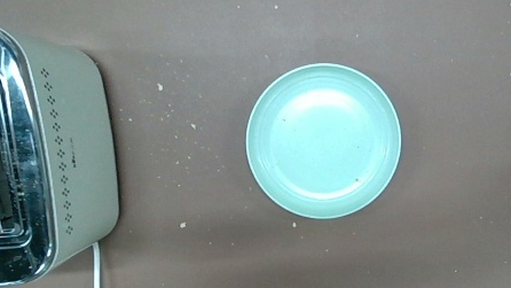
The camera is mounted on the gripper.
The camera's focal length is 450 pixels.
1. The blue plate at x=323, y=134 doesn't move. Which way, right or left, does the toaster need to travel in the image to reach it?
right
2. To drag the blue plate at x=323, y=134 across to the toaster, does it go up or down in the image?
down
